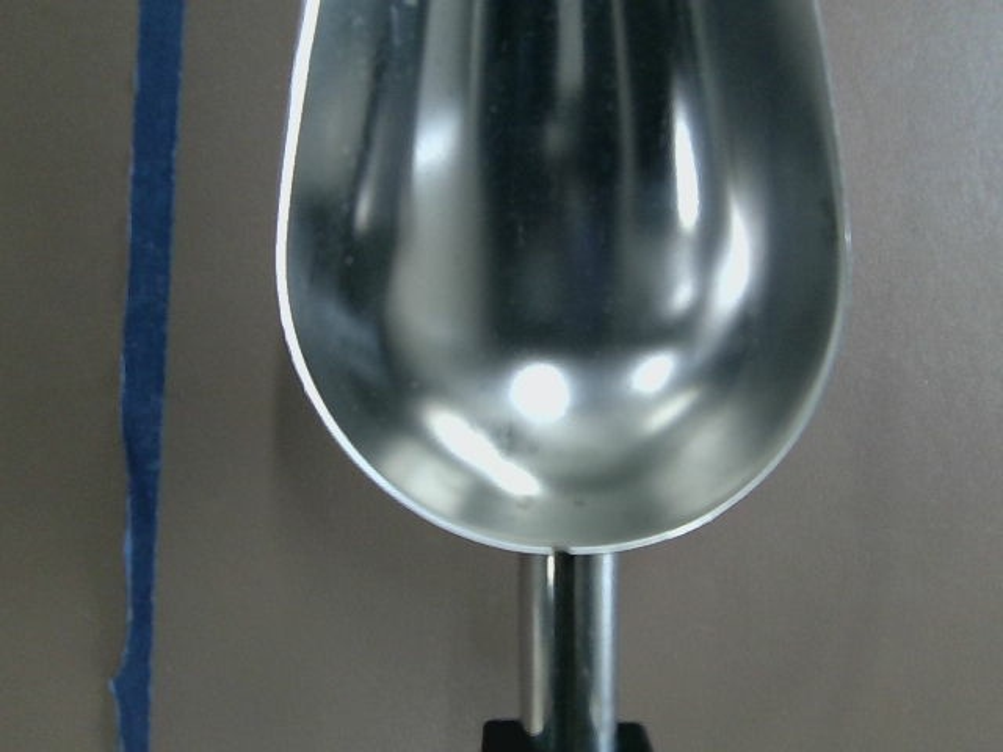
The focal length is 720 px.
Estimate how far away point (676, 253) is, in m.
0.13
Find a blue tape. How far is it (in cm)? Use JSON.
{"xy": [159, 66], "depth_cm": 16.5}
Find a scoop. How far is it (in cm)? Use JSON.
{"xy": [561, 227], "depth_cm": 13.3}
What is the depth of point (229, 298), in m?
0.17
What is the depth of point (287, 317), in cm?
12.7
